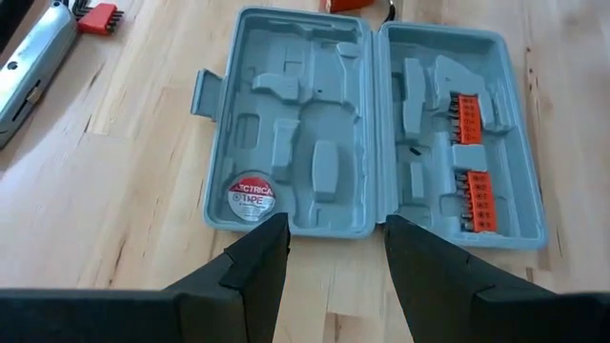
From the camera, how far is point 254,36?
28.9 centimetres

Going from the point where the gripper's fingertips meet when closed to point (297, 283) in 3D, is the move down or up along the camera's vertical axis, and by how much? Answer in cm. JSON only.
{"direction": "down", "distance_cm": 6.1}

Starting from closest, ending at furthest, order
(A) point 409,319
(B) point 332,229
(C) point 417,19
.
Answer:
(A) point 409,319
(B) point 332,229
(C) point 417,19

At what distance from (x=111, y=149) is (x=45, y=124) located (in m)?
0.062

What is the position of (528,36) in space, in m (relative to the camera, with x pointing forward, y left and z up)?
(0.326, -0.236, 0.147)

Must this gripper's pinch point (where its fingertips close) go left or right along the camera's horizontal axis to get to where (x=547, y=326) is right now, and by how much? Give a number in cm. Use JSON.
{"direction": "right", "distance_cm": 2.3}

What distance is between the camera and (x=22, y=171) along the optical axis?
0.791 feet

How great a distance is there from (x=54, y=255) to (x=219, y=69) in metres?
0.199

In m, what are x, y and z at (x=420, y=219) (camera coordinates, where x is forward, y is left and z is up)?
(0.244, -0.090, -0.036)

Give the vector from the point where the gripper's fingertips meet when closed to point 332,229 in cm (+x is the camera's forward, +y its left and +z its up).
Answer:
(12.0, -0.8, -2.2)

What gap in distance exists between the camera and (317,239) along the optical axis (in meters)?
0.239

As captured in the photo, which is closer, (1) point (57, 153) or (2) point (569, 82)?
(1) point (57, 153)

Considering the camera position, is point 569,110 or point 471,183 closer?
point 471,183

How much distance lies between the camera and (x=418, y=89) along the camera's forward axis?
271 millimetres

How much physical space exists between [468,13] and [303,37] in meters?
0.188

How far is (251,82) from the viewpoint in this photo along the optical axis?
278mm

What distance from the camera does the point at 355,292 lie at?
0.228 m

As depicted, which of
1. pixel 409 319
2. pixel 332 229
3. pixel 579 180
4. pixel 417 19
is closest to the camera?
pixel 409 319

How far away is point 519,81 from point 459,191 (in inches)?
5.84

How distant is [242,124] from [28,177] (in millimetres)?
172

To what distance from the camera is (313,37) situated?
293 millimetres

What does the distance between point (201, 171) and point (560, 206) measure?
30.5 cm

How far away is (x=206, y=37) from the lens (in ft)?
0.980

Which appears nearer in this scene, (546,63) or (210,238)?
(210,238)

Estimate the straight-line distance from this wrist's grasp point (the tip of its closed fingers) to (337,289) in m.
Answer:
0.136

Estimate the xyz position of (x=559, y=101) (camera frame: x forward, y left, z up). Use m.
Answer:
(0.299, -0.247, 0.072)

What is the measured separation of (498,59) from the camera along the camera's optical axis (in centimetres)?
28.1
